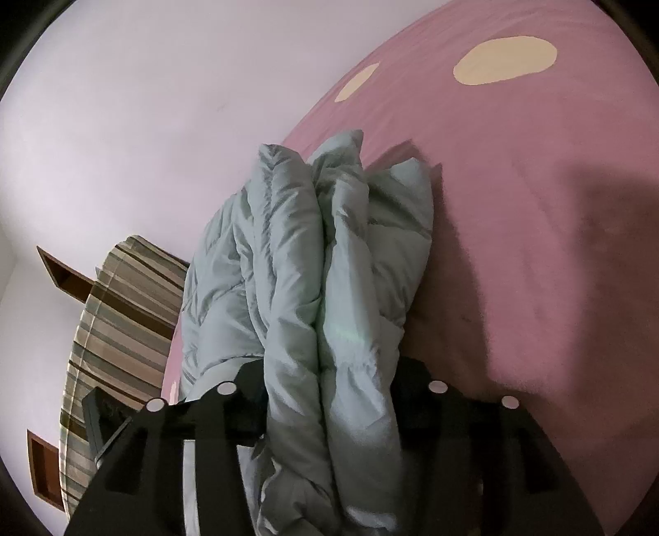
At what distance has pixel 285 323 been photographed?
0.086 m

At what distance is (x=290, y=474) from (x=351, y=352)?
4.8 cm

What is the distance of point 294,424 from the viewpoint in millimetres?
70

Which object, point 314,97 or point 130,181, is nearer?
point 314,97

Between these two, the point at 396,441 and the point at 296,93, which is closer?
the point at 396,441

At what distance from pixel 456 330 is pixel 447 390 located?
24 millimetres

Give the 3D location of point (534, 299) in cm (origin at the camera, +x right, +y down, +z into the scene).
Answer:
(6.9, 0.8, 6.5)

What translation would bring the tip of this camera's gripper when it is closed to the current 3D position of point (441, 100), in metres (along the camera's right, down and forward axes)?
(0.082, -0.171, 0.014)

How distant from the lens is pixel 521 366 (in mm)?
61

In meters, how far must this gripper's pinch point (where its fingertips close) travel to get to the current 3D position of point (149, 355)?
1.058

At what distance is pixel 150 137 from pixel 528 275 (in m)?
0.777

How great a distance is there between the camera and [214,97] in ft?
1.366

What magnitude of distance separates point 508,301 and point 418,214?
0.059 meters

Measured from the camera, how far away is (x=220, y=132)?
50.0 cm

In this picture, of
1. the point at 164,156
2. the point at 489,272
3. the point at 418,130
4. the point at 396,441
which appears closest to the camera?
the point at 396,441

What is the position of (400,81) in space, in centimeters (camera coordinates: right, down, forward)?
(7.6, -21.4, 20.7)

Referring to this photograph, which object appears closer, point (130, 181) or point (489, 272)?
point (489, 272)

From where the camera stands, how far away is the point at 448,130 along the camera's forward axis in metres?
0.127

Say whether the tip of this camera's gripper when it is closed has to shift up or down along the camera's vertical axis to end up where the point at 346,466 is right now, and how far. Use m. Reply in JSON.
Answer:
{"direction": "down", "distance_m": 0.025}

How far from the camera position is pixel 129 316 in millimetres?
813

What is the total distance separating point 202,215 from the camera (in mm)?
722

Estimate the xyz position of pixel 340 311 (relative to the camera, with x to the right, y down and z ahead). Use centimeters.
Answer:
(0.3, 1.1, 8.3)

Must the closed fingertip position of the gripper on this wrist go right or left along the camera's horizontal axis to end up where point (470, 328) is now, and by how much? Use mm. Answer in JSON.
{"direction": "right", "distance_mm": 50}

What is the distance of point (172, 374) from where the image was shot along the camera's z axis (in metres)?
0.590

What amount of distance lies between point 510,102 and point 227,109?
57.1 cm

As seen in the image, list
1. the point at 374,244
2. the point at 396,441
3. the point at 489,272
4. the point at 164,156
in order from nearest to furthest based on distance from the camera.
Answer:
the point at 396,441 → the point at 489,272 → the point at 374,244 → the point at 164,156

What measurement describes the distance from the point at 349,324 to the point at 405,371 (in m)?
0.029
